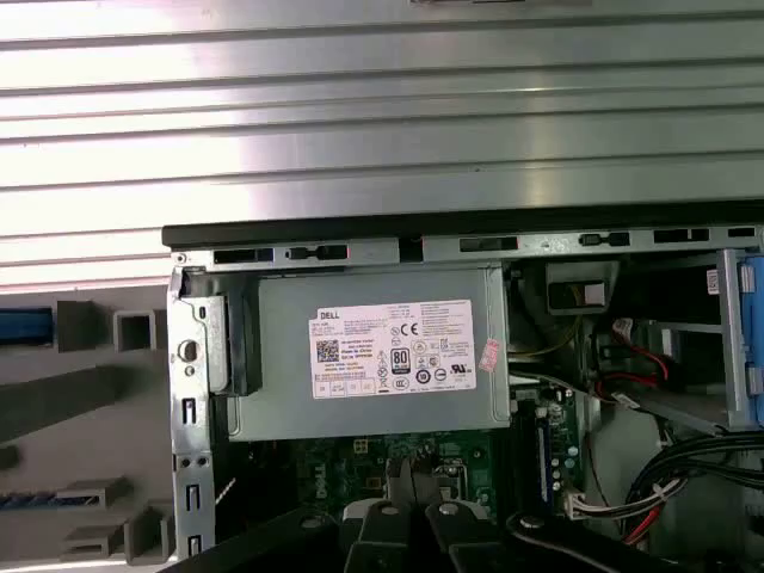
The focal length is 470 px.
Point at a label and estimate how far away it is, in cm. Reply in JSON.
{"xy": [414, 346], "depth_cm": 22.3}
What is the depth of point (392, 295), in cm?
22.3
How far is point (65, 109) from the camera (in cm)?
38.0
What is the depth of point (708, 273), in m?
0.238
